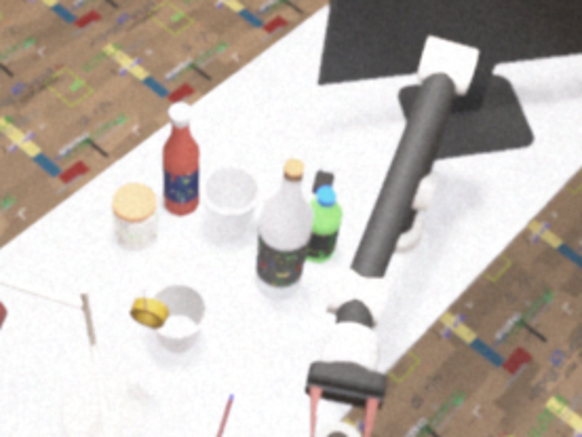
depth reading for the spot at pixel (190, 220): 1.60 metres
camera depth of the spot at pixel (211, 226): 1.57 metres
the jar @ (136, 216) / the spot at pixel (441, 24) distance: 0.55 metres
